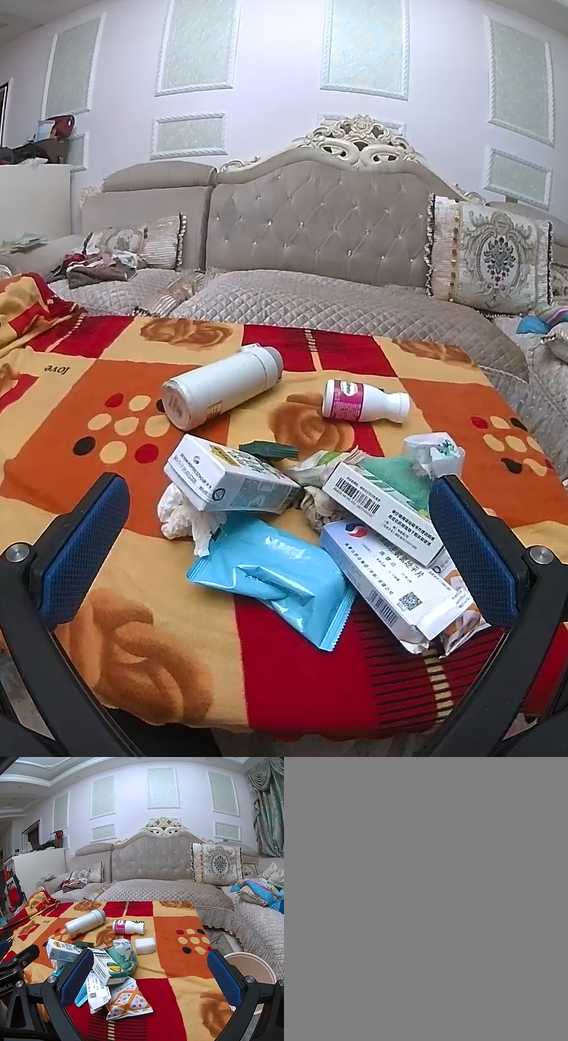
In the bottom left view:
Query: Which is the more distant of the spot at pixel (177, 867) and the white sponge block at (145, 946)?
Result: The spot at pixel (177, 867).
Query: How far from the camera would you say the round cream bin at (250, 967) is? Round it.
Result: 0.35 m.
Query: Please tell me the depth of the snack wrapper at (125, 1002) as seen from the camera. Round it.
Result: 0.19 m.
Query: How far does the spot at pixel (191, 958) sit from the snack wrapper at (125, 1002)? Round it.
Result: 0.22 m.
